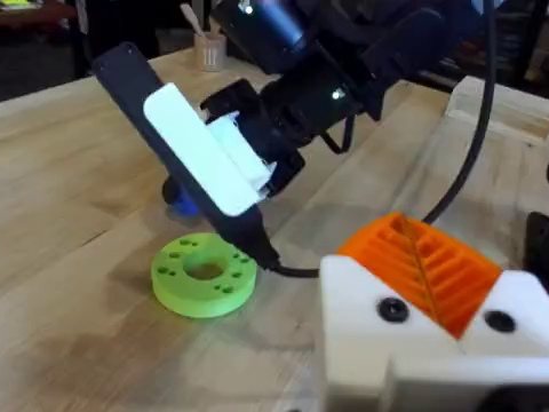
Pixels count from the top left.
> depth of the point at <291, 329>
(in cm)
34.5 cm
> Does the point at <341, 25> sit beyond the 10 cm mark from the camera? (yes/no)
yes
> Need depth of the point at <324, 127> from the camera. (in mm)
345 mm
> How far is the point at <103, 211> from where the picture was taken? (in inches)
17.3 in
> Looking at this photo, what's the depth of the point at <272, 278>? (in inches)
15.3 in
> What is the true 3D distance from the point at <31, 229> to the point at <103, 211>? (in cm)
6.5 cm
